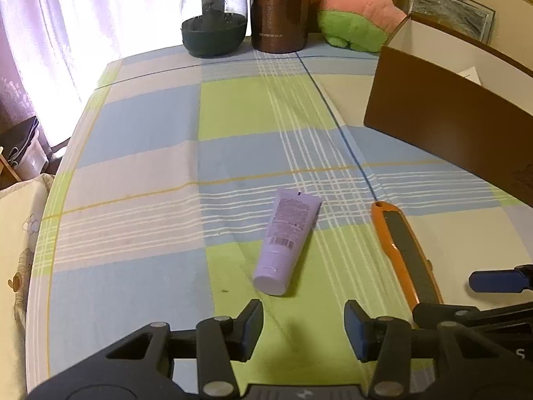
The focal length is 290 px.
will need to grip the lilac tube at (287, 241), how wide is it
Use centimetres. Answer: Best guess: 3.3 centimetres.
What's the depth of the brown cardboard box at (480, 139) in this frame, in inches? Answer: It's roughly 11.4 inches from the lens.
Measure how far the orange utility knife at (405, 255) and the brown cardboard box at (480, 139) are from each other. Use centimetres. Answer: Somewhere around 18.4 centimetres.
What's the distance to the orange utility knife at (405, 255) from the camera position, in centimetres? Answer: Depth: 24.6 centimetres.
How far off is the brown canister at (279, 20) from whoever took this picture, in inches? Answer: Approximately 16.1 inches.
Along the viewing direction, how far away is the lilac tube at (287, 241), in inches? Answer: 9.2 inches from the camera.
